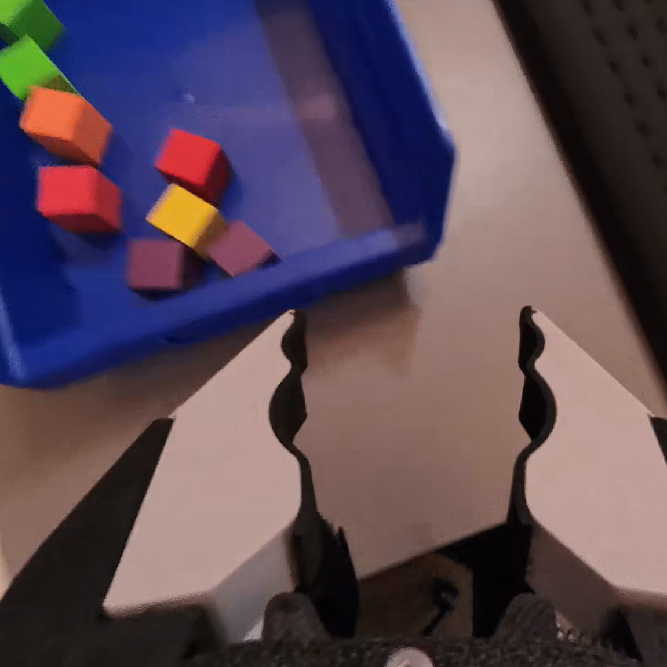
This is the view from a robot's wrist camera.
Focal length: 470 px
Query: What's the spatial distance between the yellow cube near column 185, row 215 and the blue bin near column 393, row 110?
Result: about 12.0 centimetres
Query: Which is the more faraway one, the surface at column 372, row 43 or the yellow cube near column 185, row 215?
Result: the yellow cube near column 185, row 215
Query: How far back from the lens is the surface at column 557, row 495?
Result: about 6.8 centimetres
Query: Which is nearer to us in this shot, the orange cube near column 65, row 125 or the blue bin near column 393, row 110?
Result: the blue bin
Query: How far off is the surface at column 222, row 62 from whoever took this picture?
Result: about 31.0 centimetres
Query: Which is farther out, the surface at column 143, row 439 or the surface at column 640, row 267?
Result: the surface at column 640, row 267
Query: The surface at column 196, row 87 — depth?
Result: about 30.8 centimetres
